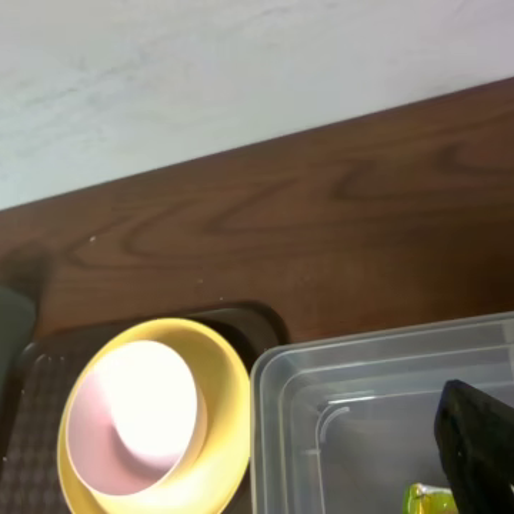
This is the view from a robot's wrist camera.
| left/right shift for the plate near (229, 374) | Right by 0.023 m |
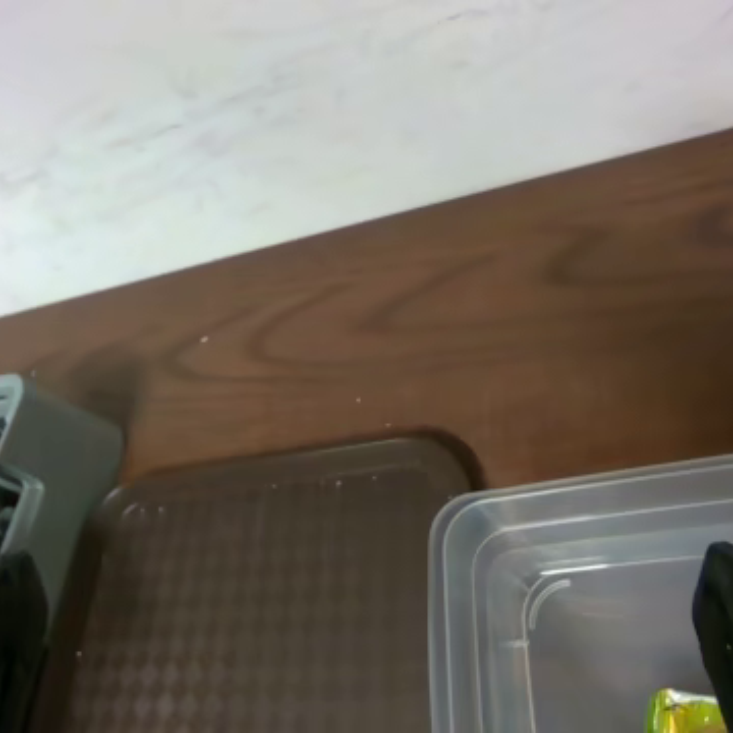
| left/right shift for the tub near (567, 534) | Right by 0.094 m |
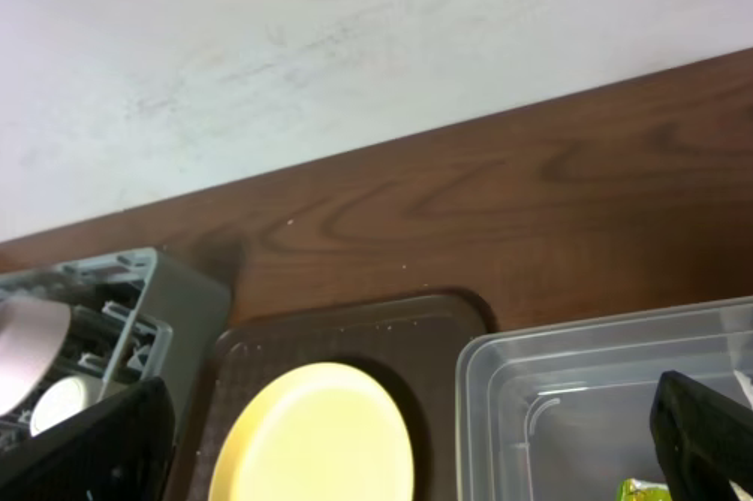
| left/right shift for the plate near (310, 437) | Left by 0.078 m |
